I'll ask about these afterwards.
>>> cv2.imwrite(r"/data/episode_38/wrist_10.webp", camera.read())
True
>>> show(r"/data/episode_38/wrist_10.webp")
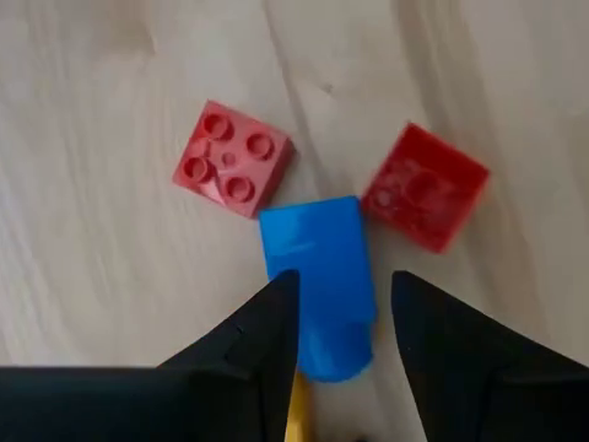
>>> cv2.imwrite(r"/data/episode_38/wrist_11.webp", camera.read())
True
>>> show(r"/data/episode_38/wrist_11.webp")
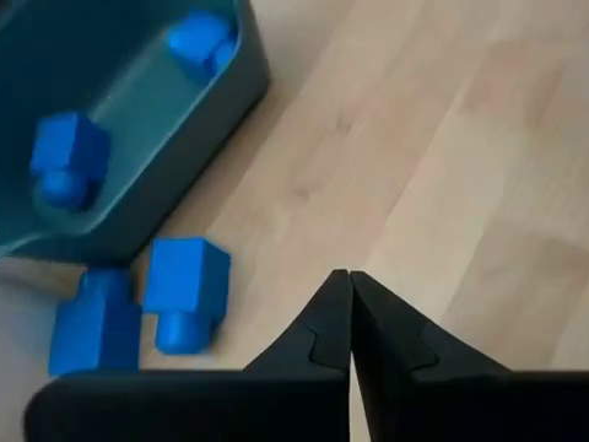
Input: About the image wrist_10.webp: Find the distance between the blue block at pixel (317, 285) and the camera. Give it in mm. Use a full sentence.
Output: Measured from the camera, the blue block at pixel (317, 285) is 124 mm away.
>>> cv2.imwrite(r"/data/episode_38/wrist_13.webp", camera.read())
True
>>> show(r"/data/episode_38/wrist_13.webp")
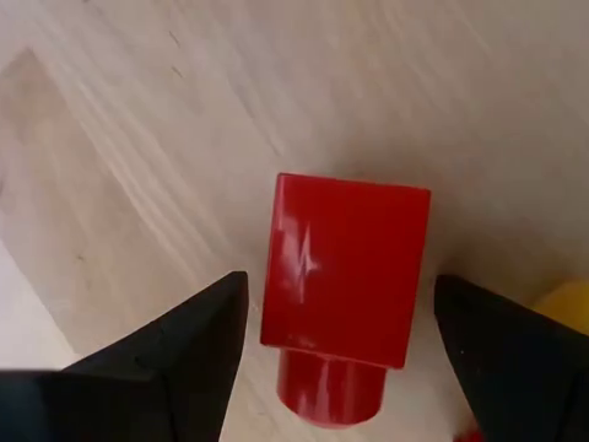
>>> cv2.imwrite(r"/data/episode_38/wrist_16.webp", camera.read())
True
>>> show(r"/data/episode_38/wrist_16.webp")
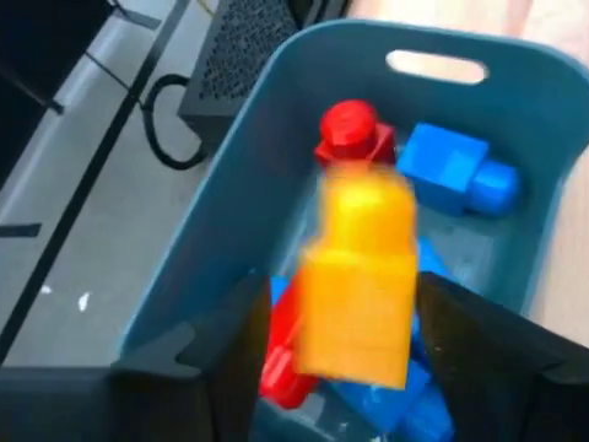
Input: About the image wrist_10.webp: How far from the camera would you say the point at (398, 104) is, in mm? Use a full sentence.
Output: From the lens, the point at (398, 104) is about 154 mm away.
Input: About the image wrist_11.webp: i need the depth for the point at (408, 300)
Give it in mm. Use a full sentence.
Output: Seen from the camera, the point at (408, 300) lies at a depth of 199 mm.
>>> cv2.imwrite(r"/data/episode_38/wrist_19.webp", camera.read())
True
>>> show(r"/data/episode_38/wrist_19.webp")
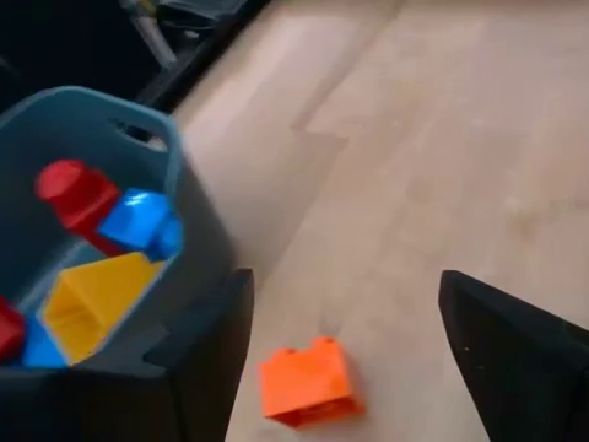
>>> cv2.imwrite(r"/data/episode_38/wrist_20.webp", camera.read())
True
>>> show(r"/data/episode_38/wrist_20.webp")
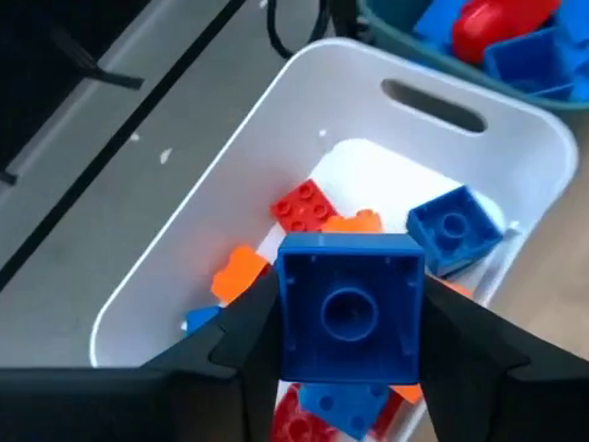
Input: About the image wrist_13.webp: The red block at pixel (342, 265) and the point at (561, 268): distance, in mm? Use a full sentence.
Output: Measured point to point, the red block at pixel (342, 265) and the point at (561, 268) are 62 mm apart.
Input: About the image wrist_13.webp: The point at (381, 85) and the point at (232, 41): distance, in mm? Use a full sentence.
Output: The distance separating the point at (381, 85) and the point at (232, 41) is roughly 43 mm.
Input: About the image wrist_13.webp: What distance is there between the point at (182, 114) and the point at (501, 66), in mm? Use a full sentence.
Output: The point at (182, 114) and the point at (501, 66) are 86 mm apart.
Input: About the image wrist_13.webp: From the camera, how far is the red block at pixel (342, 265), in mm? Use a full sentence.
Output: The red block at pixel (342, 265) has a depth from the camera of 76 mm.
